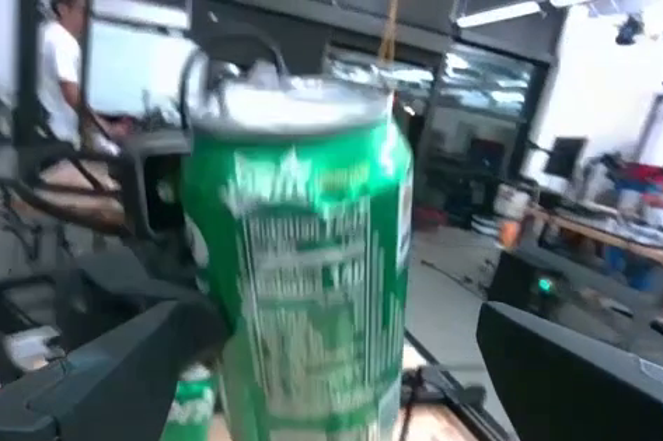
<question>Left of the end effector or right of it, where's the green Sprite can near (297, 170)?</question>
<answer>left</answer>
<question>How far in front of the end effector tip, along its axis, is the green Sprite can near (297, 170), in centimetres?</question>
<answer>1.6</answer>
